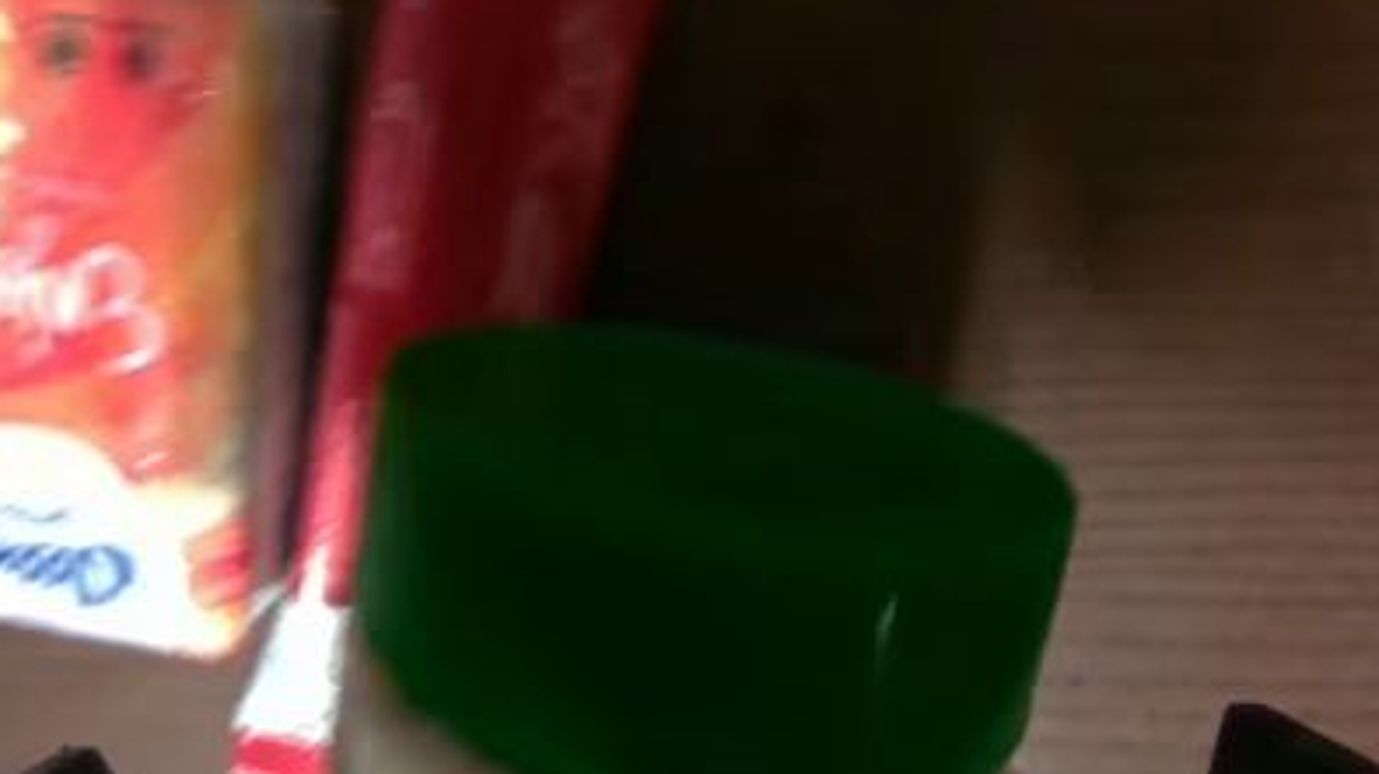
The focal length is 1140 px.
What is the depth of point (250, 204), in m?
0.115
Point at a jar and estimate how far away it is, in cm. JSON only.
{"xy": [708, 576], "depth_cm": 8.0}
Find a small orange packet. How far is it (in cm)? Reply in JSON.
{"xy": [47, 92], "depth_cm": 11.3}
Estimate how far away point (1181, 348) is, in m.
0.137
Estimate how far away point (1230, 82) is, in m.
0.128
